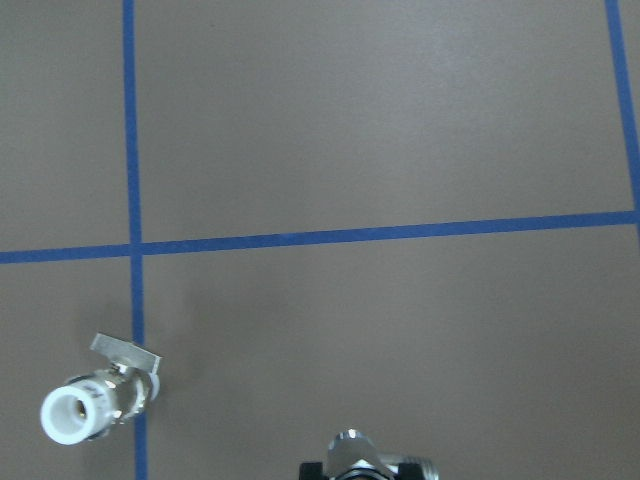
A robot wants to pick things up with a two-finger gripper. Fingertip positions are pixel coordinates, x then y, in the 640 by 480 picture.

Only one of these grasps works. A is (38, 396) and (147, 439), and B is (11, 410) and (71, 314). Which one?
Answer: A

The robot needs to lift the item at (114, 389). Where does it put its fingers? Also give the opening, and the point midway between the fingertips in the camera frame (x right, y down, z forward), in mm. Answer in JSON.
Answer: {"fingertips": [[69, 354], [118, 455]], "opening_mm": 73, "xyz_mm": [-148, 108, 300]}

